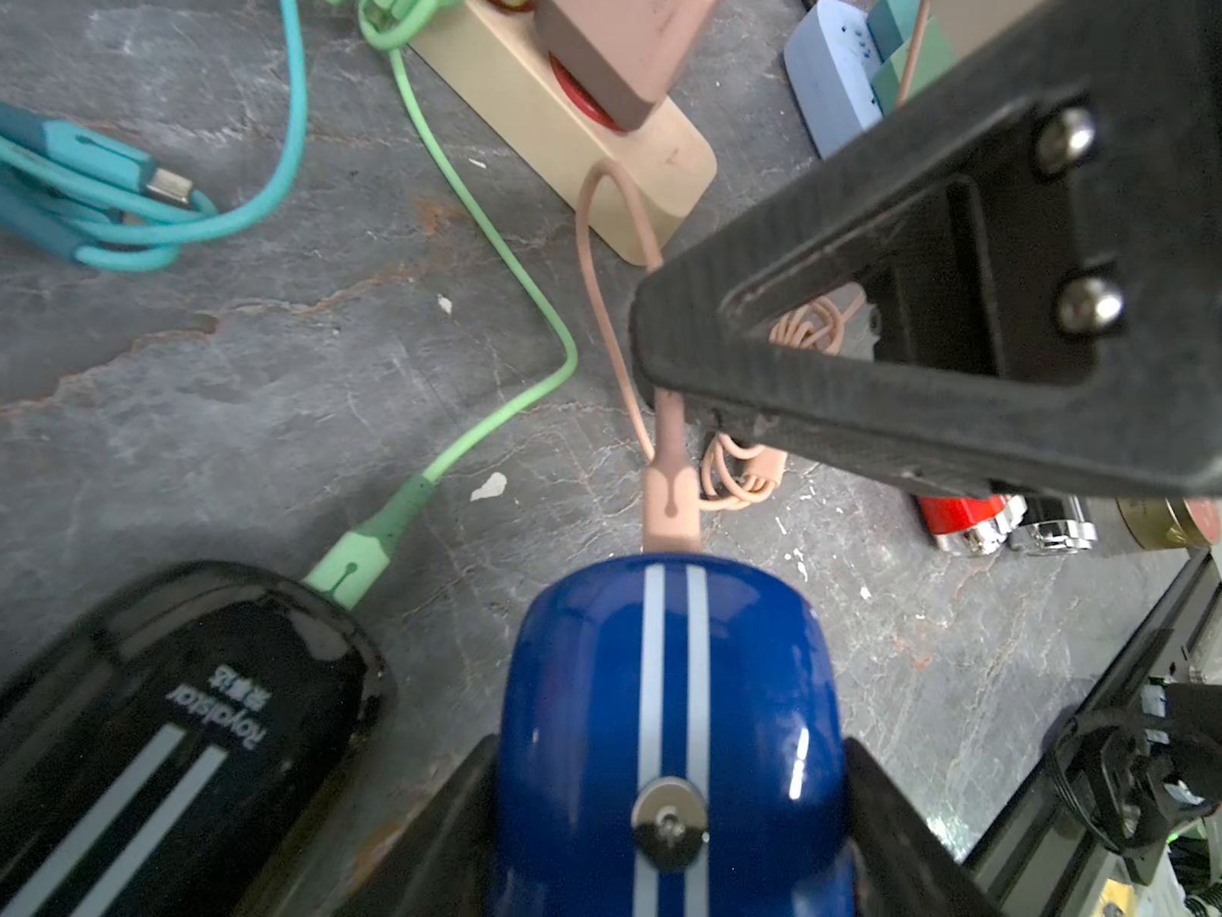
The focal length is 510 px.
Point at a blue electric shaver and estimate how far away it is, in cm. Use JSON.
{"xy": [670, 698], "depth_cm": 7.3}
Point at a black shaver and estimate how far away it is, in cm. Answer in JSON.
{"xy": [166, 716], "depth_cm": 8.2}
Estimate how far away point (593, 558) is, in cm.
16.2
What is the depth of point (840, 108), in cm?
27.7
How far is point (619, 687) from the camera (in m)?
0.073
